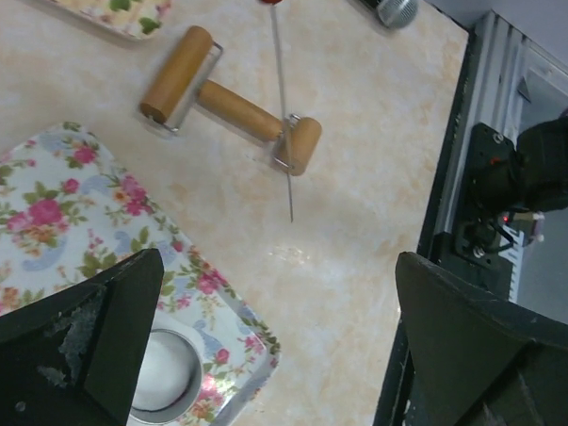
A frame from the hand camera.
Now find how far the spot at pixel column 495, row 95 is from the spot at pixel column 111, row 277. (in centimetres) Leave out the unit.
64.4

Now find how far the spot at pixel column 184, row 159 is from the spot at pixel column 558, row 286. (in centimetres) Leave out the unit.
53.1

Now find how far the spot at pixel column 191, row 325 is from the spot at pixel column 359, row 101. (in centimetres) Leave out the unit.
33.0

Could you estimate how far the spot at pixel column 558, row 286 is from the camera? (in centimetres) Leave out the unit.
56.9

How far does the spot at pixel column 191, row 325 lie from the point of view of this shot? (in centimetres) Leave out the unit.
36.6

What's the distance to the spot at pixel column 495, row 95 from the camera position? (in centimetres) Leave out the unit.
60.7

